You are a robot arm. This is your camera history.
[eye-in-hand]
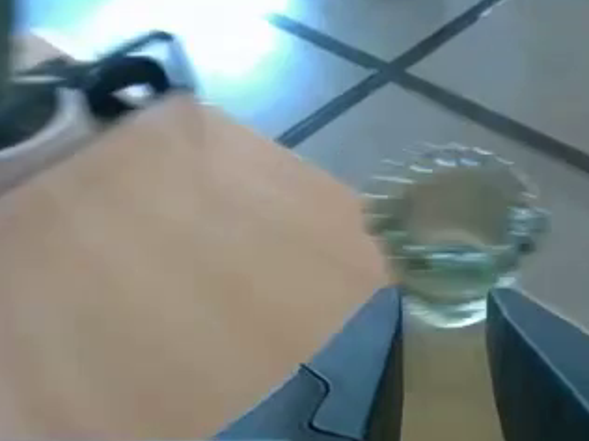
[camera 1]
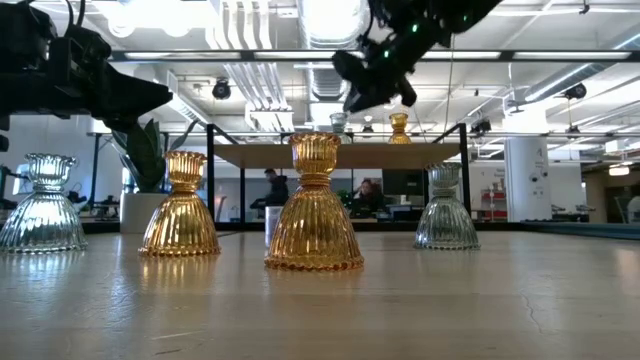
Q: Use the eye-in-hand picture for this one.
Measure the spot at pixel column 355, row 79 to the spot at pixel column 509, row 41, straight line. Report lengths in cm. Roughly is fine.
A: 58 cm.
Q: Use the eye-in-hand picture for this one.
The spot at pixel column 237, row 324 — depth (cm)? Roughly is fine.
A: 22 cm.
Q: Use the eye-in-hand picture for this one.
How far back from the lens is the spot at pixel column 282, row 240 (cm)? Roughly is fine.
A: 24 cm.
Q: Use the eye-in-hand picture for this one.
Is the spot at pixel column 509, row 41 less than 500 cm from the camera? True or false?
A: True.
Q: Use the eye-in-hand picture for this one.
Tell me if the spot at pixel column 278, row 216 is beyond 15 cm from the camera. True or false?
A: True.
